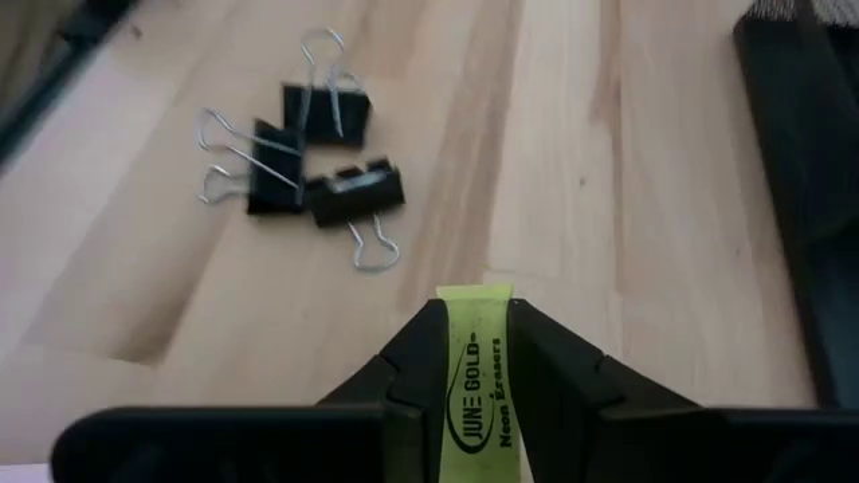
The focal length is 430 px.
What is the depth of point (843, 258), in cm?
14.4
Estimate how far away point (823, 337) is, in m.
0.133
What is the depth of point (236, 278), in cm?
14.3
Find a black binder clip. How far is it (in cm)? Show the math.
Location: (346, 196)
Opposite edges: (347, 169), (376, 271)
Size in pixels = √((376 - 347)² + (271 - 169)²) = 106 px
Real size ≈ 3.8 cm
Distance from the camera = focal length × real size / size in pixels = 430 × 3.8 / 106 = 15.4 cm
